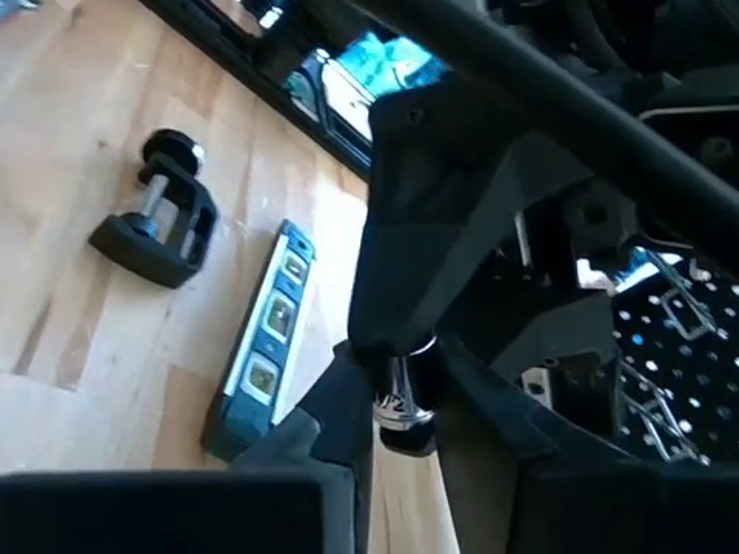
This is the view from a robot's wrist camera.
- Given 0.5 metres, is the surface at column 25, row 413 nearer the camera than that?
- yep
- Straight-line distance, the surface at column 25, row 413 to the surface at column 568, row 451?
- Straight-line distance, the surface at column 25, row 413 to the surface at column 568, row 451: 0.233 metres.
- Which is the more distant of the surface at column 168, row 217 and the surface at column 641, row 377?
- Ranking the surface at column 168, row 217 and the surface at column 641, row 377 by depth, the farther comes out as the surface at column 641, row 377.
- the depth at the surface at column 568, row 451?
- The surface at column 568, row 451 sits 0.061 metres from the camera.
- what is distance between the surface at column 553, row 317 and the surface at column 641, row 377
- The surface at column 641, row 377 lies at a distance from the surface at column 553, row 317 of about 0.300 metres.
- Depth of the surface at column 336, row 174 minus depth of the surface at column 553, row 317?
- The front-to-back separation from the surface at column 553, row 317 back to the surface at column 336, row 174 is 0.454 metres.
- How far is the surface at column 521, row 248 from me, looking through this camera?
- The distance between the camera and the surface at column 521, row 248 comes out to 0.158 metres.
